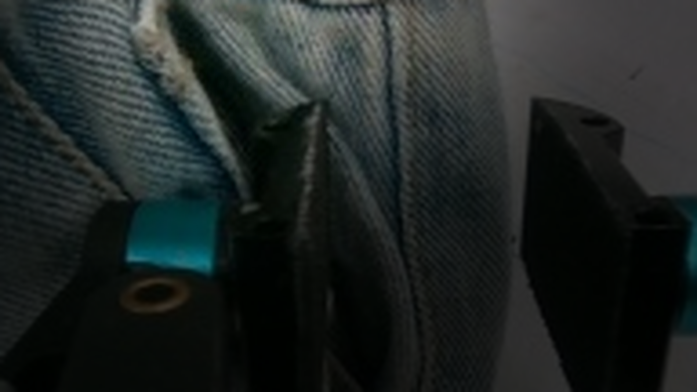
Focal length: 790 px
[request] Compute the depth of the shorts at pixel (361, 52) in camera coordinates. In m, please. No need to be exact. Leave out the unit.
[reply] 0.10
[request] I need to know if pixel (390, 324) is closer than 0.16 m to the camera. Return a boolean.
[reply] true
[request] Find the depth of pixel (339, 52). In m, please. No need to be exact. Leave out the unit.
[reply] 0.10
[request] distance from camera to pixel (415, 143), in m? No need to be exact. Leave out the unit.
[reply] 0.11
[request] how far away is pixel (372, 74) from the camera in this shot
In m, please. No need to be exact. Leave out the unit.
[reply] 0.10
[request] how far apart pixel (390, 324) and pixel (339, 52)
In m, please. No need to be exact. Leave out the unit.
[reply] 0.04
